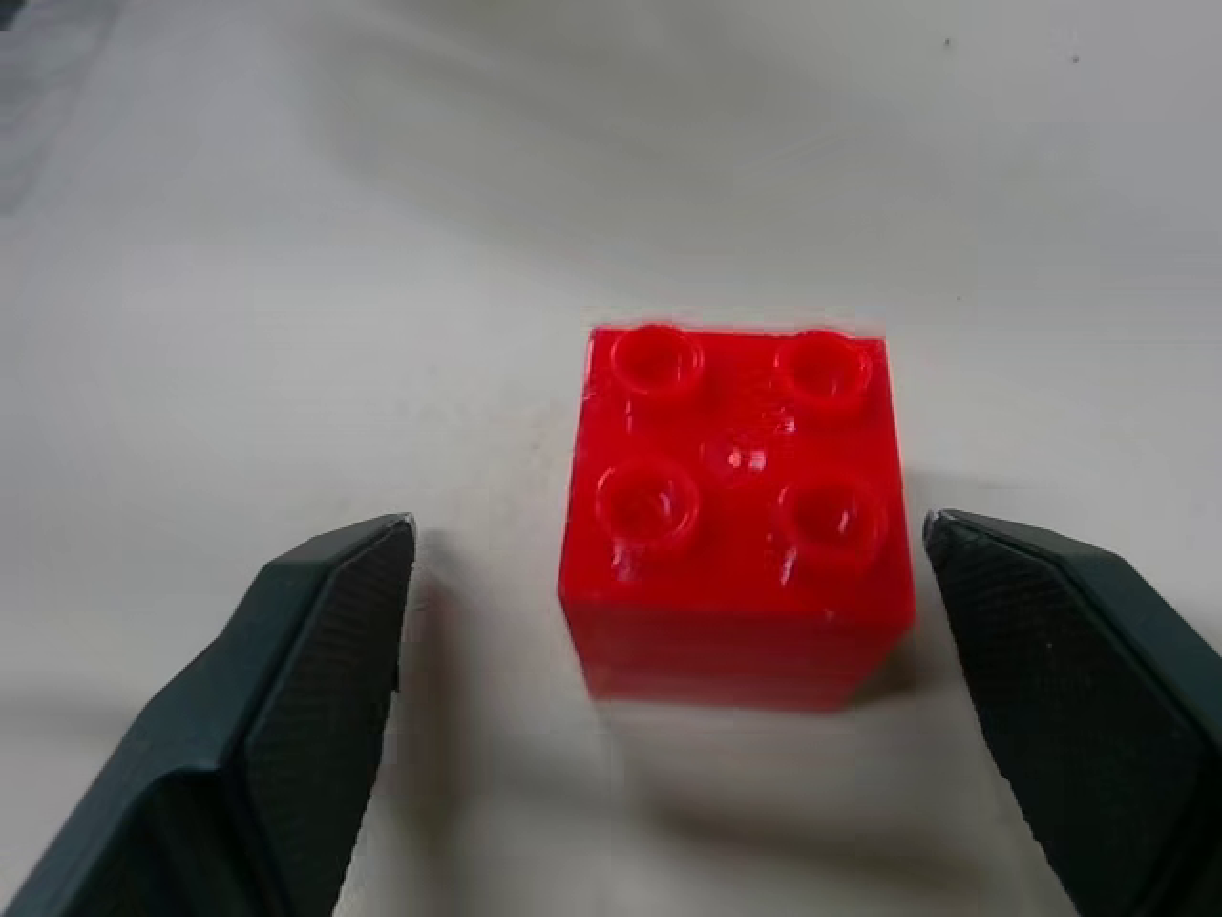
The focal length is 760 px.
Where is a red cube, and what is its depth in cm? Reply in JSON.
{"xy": [736, 545], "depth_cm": 7.6}
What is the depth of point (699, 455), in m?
0.08
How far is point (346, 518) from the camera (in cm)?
11.2
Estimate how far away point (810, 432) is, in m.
0.08
